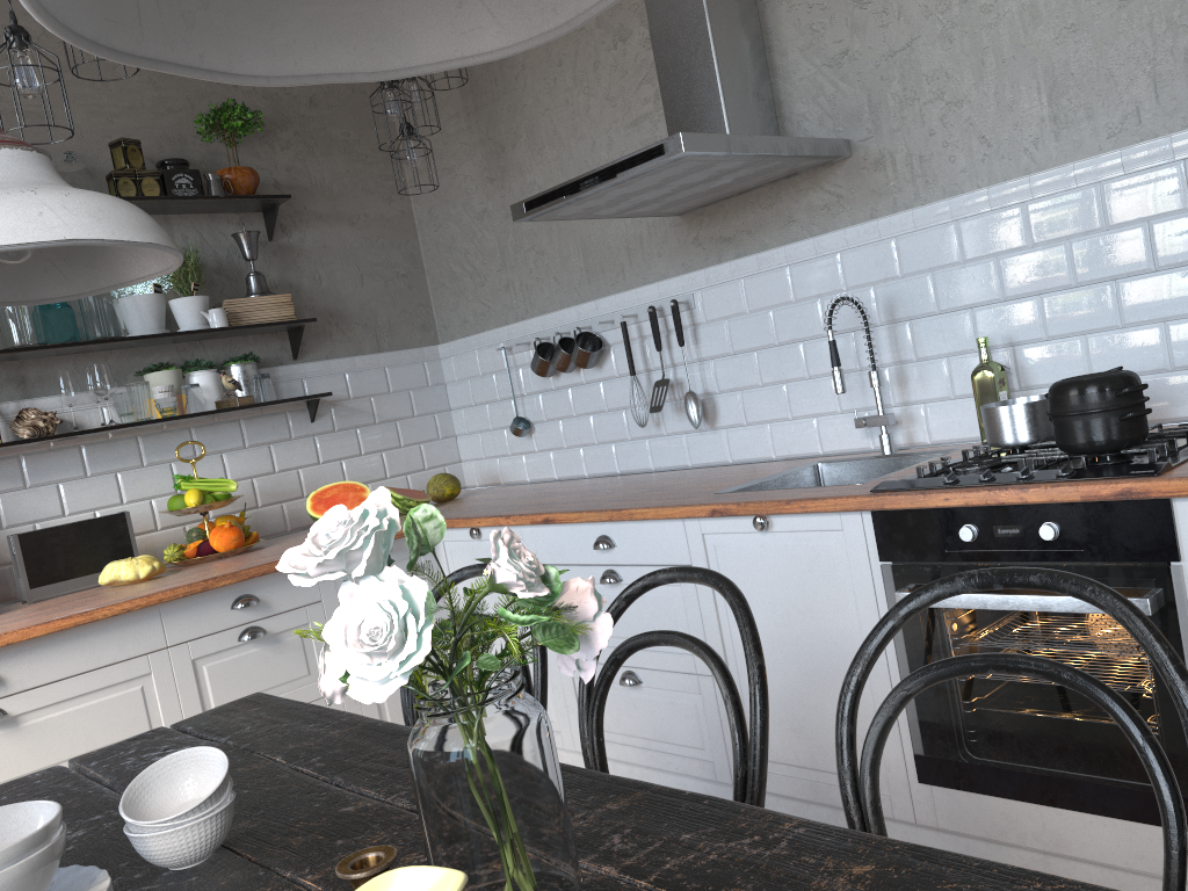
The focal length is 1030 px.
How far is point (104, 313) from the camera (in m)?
3.51
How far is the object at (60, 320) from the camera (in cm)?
355.8
